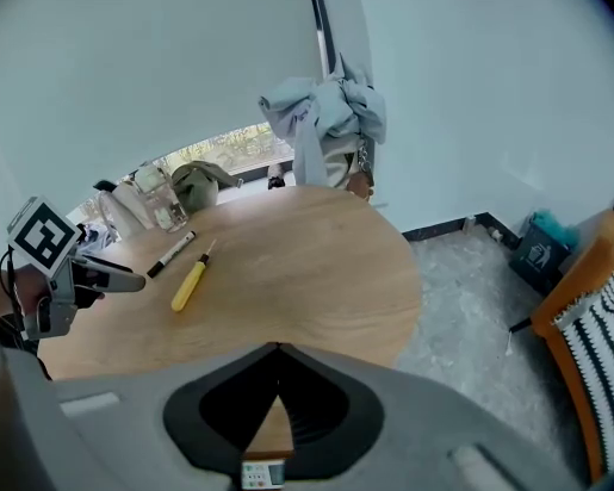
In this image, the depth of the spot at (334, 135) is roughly 42.0 cm.
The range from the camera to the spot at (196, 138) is 58.2 cm.
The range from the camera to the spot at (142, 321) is 21.3 cm.
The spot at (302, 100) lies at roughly 45.9 cm from the camera.
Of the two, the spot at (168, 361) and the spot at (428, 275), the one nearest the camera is the spot at (168, 361).
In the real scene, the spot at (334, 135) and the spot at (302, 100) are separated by 17.5 cm, point to point.
